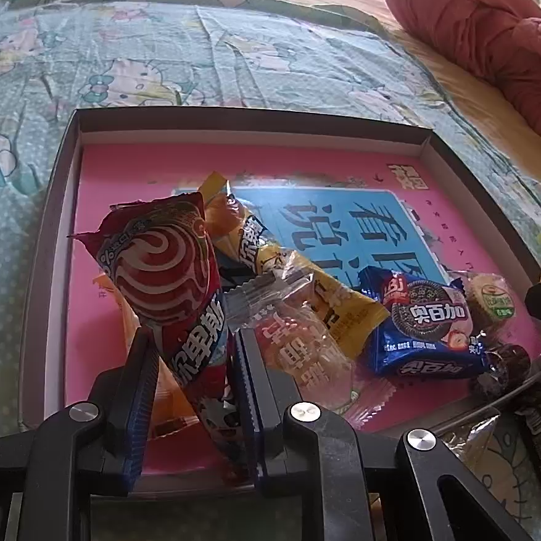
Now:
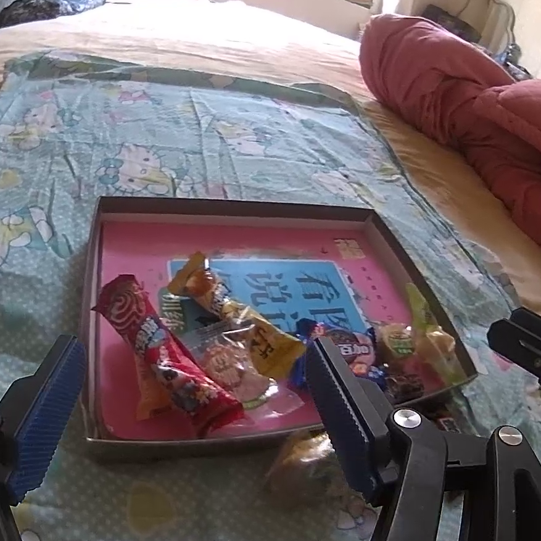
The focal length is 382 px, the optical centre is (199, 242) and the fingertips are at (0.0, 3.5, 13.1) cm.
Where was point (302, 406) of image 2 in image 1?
[390, 398]
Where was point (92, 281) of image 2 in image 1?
[59, 222]
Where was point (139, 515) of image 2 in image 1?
out of view
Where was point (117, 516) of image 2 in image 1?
out of view
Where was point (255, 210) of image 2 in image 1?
[286, 122]
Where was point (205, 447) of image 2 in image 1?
[236, 486]
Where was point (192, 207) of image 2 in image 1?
[203, 119]
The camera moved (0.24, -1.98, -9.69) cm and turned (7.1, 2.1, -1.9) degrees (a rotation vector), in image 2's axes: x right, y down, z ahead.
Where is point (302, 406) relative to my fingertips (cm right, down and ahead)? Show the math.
In image 1: (390, 398)
Lens distortion: too large to triangulate
Depth by eye ≈ 23.2 cm
Right of the camera ≈ 6.9 cm
Down from the camera ≈ 10.9 cm
From the fingertips = (right, down, depth) - fingertips = (6.9, 10.9, 23.2) - (0.0, 3.5, 13.1) = (6.9, 7.4, 10.1) cm
Is that point where the fingertips would close? no
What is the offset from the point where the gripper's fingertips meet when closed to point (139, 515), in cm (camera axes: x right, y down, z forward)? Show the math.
In image 1: out of view, so can't triangulate
Depth by eye ≈ 17.2 cm
Right of the camera ≈ -3.4 cm
Down from the camera ≈ 15.3 cm
From the fingertips = (right, down, depth) - fingertips = (-3.4, 15.3, 17.2) - (0.0, 3.5, 13.1) = (-3.4, 11.8, 4.1) cm
Is that point where the fingertips would close? no
